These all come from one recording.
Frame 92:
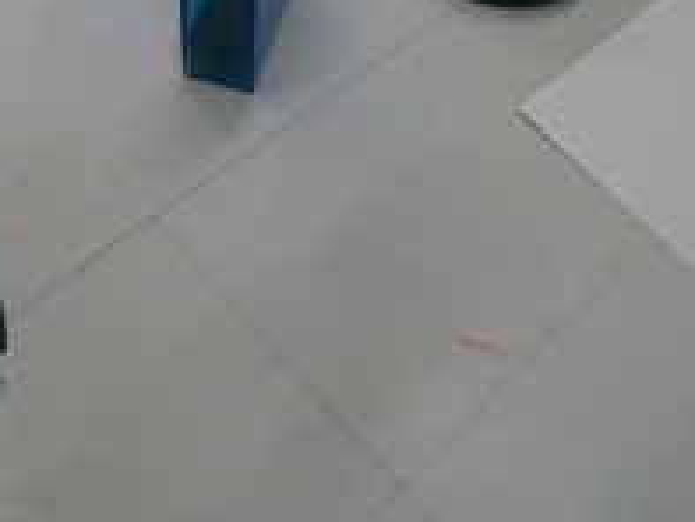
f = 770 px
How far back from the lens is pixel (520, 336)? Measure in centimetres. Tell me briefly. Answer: 19.6 cm, roughly.
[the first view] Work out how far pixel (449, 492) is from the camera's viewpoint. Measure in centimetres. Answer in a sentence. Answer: I'd estimate 17.6 cm.
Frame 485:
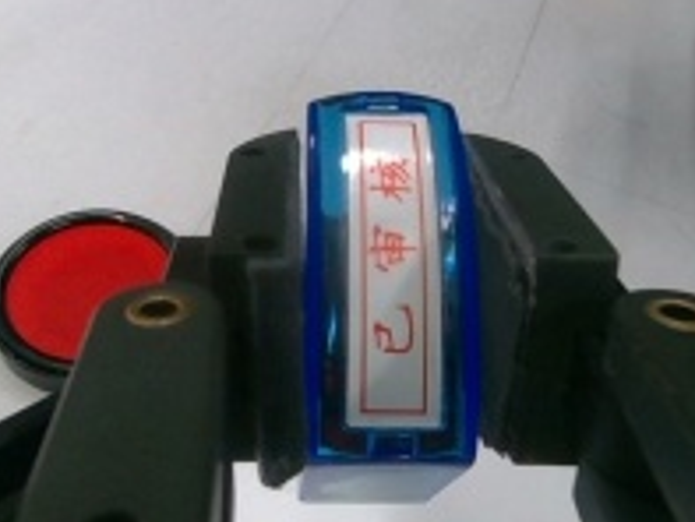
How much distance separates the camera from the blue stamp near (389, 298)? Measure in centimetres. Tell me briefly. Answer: Around 8.8 cm.
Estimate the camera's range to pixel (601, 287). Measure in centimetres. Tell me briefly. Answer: Close to 8.5 cm.
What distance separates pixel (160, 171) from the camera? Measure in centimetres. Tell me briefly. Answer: Maybe 30.2 cm.
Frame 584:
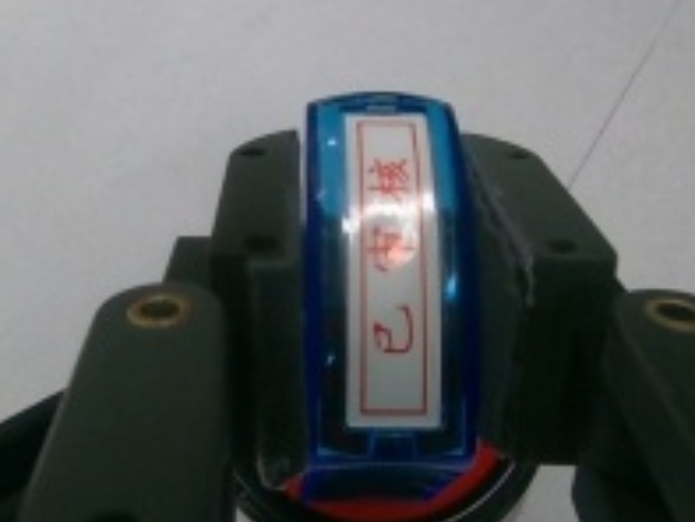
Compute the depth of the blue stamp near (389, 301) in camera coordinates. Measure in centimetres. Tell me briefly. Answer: Maybe 8.4 cm.
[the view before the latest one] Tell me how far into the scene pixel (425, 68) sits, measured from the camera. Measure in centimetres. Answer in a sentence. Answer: The depth is 36.5 cm.
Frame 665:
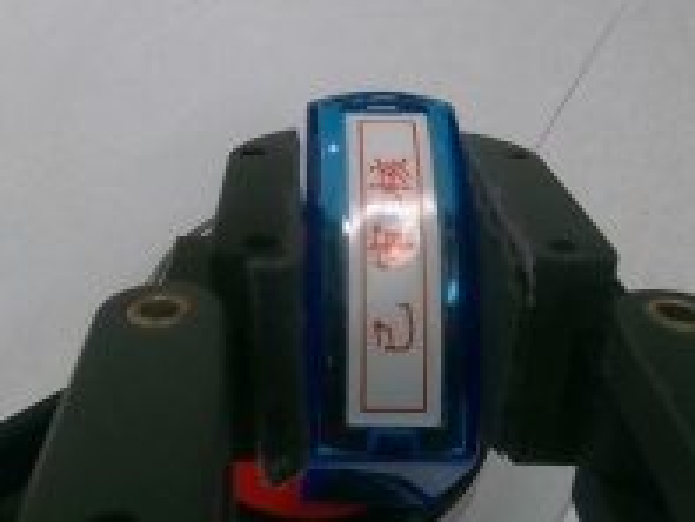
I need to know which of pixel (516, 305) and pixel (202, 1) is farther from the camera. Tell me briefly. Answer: Farther: pixel (202, 1)
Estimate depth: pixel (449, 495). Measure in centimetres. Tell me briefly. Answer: Approximately 13.4 cm.
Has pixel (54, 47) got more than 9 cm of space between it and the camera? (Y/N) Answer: Y
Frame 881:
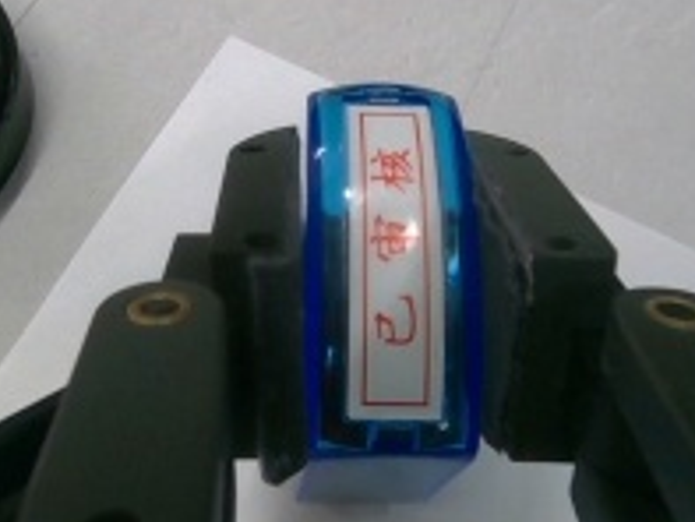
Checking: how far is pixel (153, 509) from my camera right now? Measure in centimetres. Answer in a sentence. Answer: It's 5.4 cm away.
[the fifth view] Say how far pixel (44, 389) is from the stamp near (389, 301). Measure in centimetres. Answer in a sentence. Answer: I get 7.5 cm.
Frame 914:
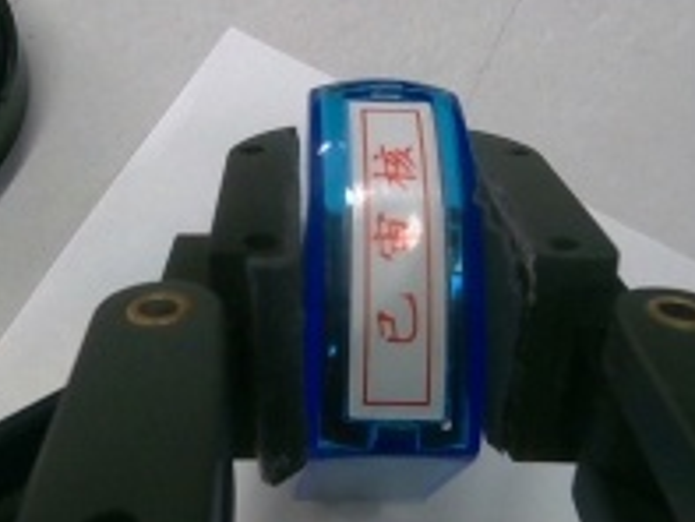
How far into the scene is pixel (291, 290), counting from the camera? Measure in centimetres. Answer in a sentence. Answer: It's about 8.1 cm away.
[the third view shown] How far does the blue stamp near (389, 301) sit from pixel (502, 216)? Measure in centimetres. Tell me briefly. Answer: roughly 1.7 cm
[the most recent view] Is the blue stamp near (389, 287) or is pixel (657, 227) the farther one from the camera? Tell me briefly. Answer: Looks like pixel (657, 227).
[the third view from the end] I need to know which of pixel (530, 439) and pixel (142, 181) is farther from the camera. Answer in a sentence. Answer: It would be pixel (142, 181).
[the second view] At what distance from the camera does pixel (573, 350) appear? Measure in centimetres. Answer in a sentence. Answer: It's roughly 8.8 cm from the lens.
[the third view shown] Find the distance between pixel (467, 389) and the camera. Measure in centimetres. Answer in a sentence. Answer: Its depth is about 9.0 cm.
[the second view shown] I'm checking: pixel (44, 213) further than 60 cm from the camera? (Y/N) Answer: N
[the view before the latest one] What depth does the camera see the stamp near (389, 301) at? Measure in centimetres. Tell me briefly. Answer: Roughly 8.3 cm from the viewpoint.
